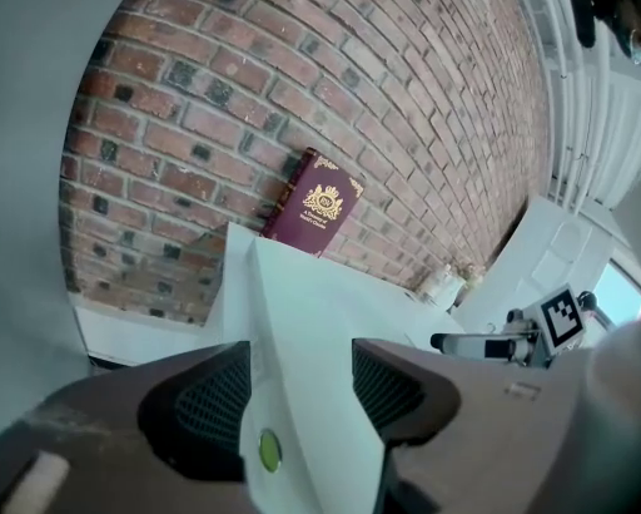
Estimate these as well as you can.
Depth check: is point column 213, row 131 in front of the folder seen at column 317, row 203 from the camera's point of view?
yes
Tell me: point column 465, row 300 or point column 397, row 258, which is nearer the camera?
point column 397, row 258
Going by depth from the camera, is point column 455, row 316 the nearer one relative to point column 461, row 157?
no
